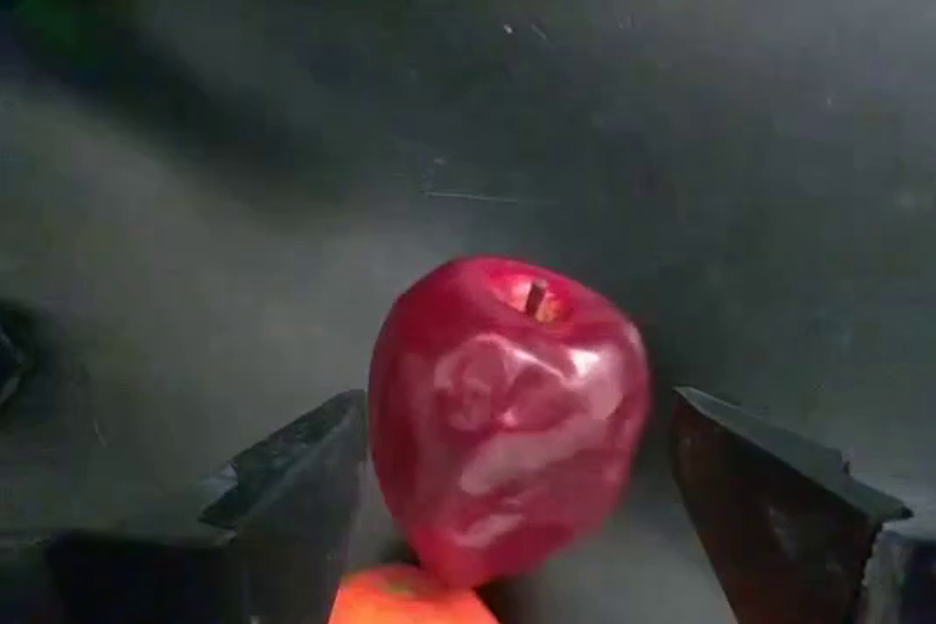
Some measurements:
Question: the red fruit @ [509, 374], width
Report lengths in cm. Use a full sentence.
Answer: The true width of the red fruit @ [509, 374] is 6.8 centimetres.

